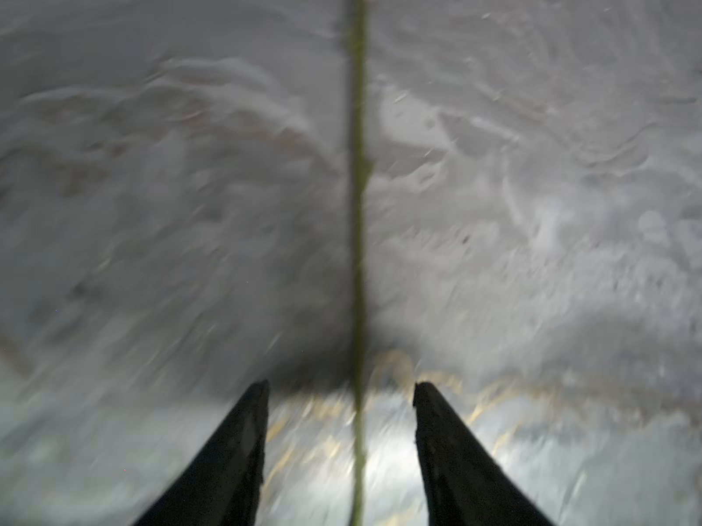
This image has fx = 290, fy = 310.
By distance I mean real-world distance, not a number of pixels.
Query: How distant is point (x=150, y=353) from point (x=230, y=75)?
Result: About 11.0 cm.
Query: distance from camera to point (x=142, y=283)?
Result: About 11.6 cm.
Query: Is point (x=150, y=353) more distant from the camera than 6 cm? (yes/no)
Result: Yes.
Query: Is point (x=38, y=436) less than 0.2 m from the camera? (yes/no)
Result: Yes.
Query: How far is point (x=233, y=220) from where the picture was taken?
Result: About 11.7 cm.
